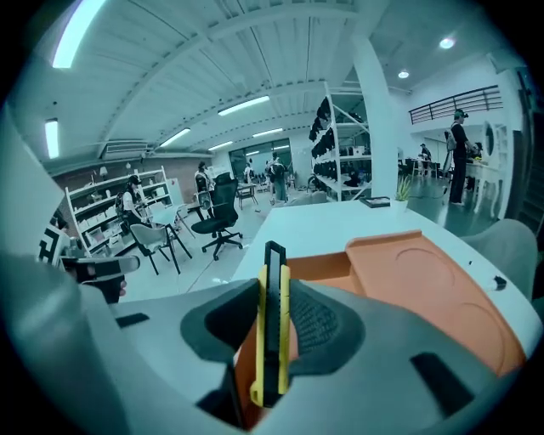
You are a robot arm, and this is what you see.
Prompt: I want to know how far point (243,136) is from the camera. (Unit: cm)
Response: 467.0 cm

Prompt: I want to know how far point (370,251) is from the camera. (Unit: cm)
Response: 15.4 cm

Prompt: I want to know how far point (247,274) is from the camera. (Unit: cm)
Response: 25.5 cm

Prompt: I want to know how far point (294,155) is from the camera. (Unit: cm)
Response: 500.2 cm

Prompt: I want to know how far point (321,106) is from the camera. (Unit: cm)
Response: 134.3 cm

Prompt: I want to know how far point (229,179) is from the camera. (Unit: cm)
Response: 184.9 cm

